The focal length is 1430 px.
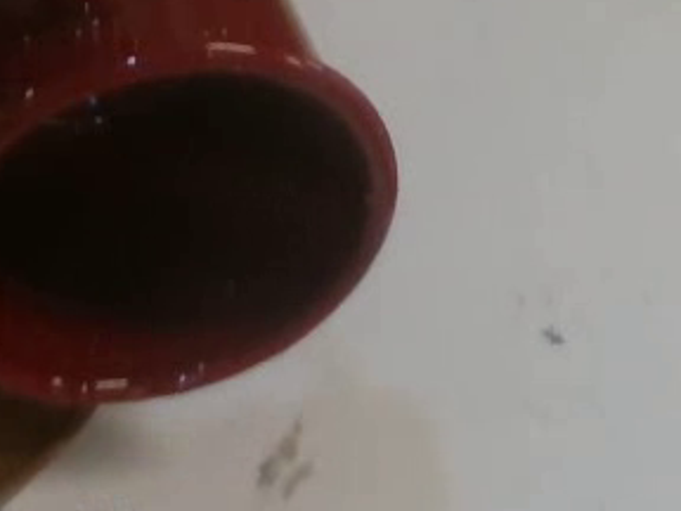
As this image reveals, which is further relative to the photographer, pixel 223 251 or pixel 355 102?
pixel 223 251

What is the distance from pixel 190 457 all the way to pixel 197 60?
13.7cm

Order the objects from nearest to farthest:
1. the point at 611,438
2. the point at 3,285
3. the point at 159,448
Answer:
the point at 3,285
the point at 159,448
the point at 611,438

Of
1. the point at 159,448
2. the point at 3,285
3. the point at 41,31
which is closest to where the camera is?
the point at 41,31

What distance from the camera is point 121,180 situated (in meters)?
0.343

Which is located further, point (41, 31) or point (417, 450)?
point (417, 450)

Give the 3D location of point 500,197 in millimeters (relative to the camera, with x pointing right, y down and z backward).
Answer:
(50, -18, -462)

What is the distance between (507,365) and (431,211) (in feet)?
0.190

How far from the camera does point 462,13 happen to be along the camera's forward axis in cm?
52.0

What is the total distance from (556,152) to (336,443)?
15.8 cm

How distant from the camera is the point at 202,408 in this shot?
1.196 feet

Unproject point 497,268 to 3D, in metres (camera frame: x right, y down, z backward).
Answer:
(0.047, 0.004, -0.440)

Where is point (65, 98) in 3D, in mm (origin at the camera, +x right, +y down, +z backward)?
(-47, -27, -241)

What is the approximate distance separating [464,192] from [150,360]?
0.175m

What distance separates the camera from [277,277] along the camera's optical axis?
0.316m

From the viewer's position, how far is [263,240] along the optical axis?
0.323 meters

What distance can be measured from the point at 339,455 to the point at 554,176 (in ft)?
0.491

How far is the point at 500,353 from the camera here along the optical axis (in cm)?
41.7

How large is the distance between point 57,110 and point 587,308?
0.782ft

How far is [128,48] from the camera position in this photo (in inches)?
9.57

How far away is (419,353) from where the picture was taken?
0.406 metres

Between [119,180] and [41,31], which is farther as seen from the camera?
[119,180]

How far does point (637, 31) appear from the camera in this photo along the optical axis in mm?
551
